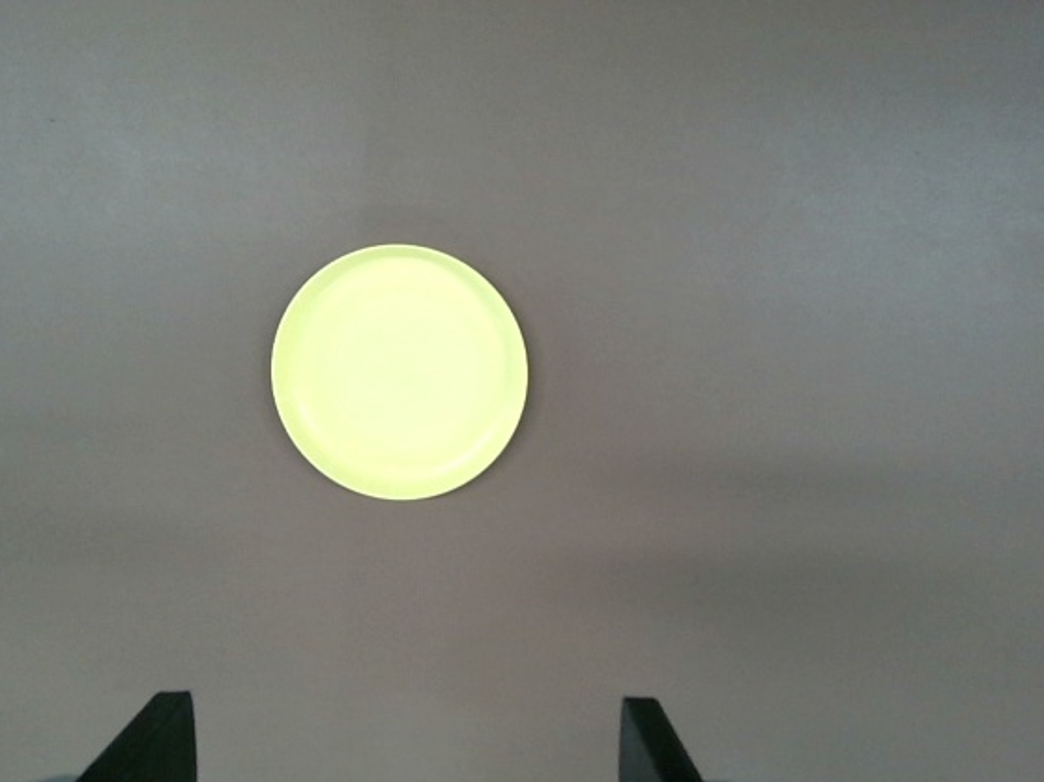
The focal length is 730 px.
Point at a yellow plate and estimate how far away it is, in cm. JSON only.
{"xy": [397, 356], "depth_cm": 52.9}
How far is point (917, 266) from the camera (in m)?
0.513
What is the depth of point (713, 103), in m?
0.496
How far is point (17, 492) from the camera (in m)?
0.554
